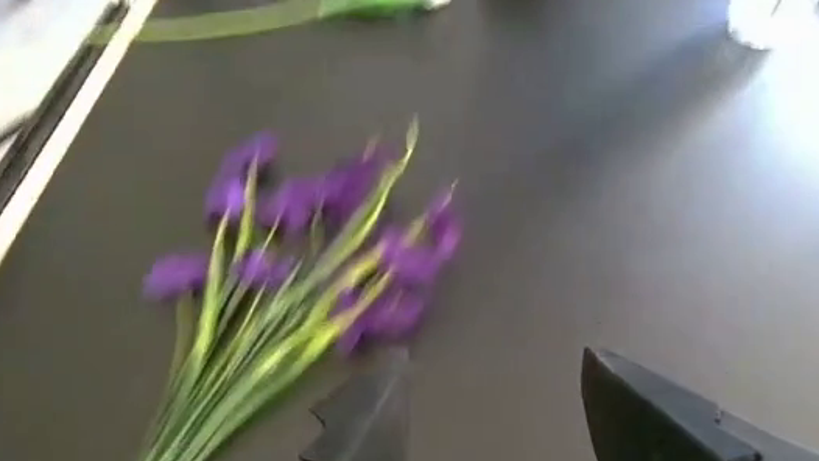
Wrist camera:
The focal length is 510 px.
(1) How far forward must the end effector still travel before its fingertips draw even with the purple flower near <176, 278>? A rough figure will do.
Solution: About 172 mm.
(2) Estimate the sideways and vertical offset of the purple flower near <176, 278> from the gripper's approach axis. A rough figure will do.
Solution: Left by 172 mm and down by 43 mm.
